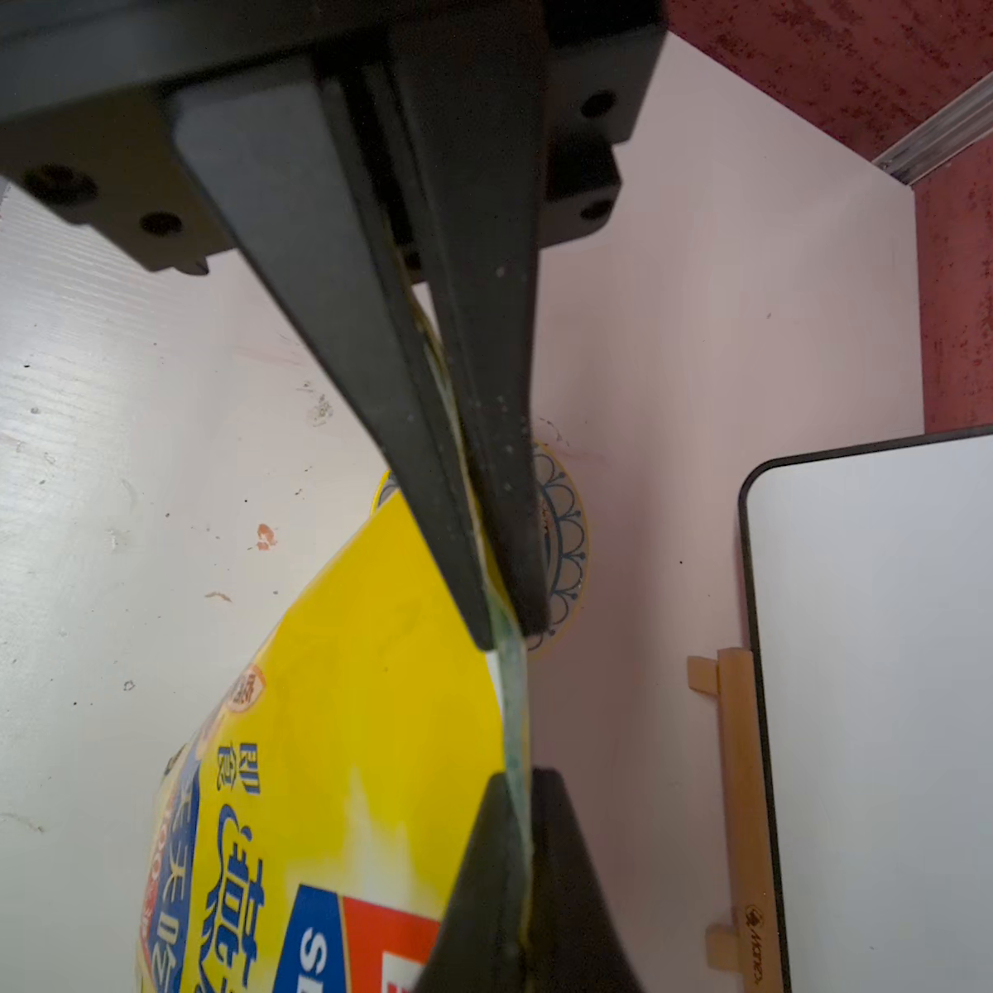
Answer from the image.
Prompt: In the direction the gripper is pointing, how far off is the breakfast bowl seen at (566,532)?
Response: 21.0 cm.

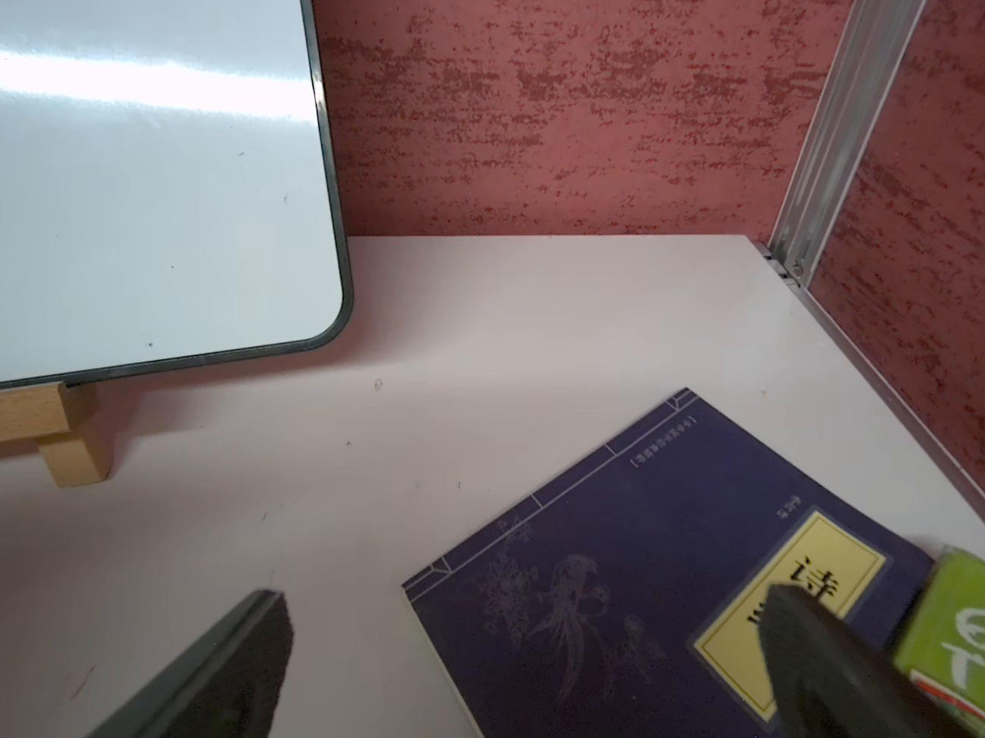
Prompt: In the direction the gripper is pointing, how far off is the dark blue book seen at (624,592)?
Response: 8.0 cm.

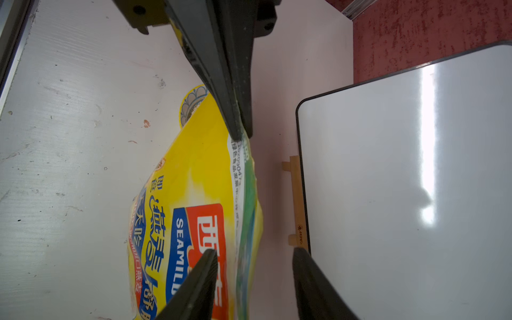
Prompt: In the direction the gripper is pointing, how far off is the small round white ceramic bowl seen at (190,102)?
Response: 25.3 cm.

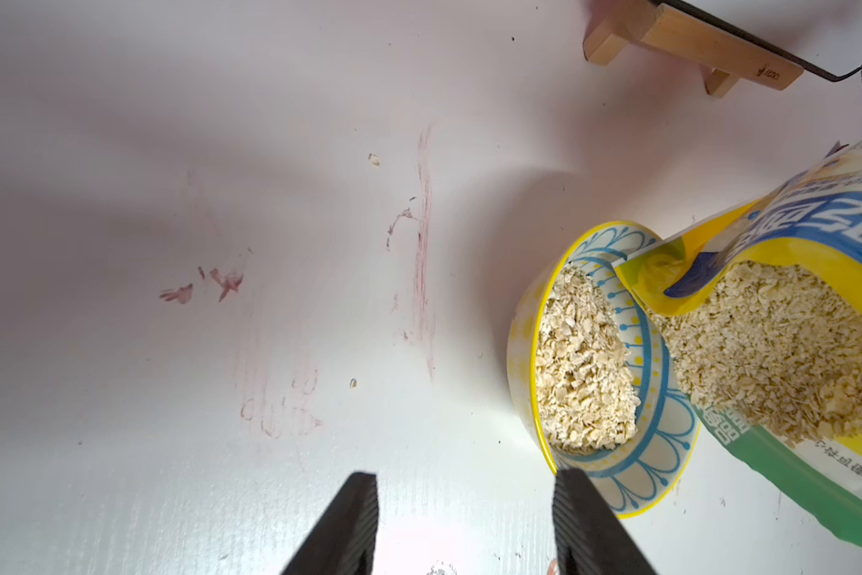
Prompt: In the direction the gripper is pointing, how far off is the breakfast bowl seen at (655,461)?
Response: 7.2 cm.

